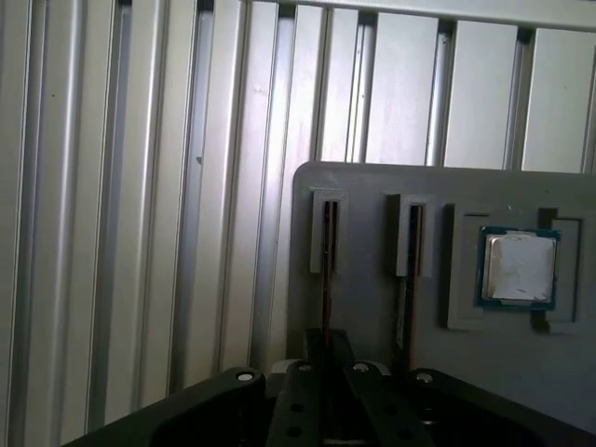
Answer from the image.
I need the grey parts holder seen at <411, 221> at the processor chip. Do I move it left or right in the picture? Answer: right
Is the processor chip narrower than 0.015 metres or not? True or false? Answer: False.
